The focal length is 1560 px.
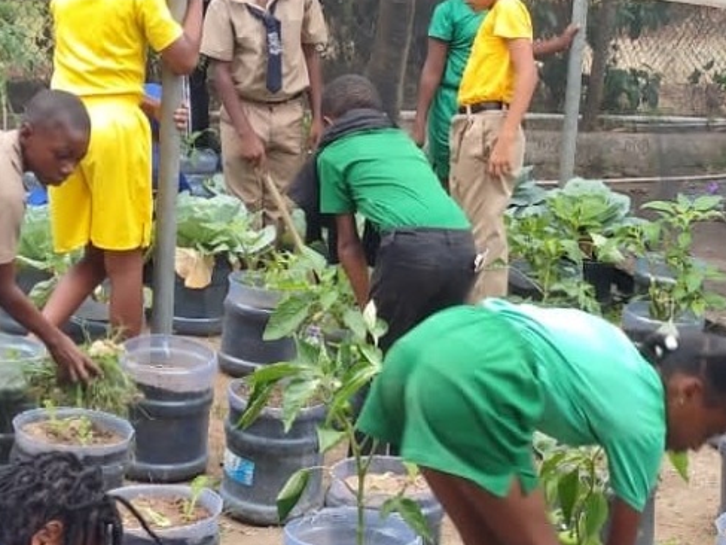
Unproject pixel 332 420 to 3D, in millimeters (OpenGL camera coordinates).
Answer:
(-77, -373, -3928)

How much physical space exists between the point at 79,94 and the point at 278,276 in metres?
0.99

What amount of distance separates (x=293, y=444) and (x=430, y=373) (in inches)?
64.1

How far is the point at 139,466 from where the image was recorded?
4.82m

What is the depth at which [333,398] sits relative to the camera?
3644 mm

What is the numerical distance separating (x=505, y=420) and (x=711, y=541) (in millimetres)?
2075

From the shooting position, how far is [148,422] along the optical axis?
478cm

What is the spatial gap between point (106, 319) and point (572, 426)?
123 inches

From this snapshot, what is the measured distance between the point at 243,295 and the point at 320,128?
89 cm

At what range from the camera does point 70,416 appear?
4.34 meters

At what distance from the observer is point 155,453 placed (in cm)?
481

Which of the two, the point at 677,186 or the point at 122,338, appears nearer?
the point at 122,338

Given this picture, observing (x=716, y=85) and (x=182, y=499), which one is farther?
(x=716, y=85)

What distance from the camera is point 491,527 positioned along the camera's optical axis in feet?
10.4

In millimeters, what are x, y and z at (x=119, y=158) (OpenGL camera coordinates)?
(-821, 384, -5262)

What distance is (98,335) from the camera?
5.81 metres

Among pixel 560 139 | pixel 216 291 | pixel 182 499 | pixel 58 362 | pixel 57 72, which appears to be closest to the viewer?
pixel 182 499

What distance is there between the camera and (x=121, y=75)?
531cm

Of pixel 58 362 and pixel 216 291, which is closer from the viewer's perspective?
pixel 58 362

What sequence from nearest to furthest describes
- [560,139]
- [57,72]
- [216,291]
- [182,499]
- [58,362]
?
1. [182,499]
2. [58,362]
3. [57,72]
4. [216,291]
5. [560,139]

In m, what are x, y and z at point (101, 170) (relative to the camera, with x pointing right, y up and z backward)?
(-0.88, 0.34, -5.25)

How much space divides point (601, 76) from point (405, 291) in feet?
9.82

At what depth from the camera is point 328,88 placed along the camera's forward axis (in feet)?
17.1
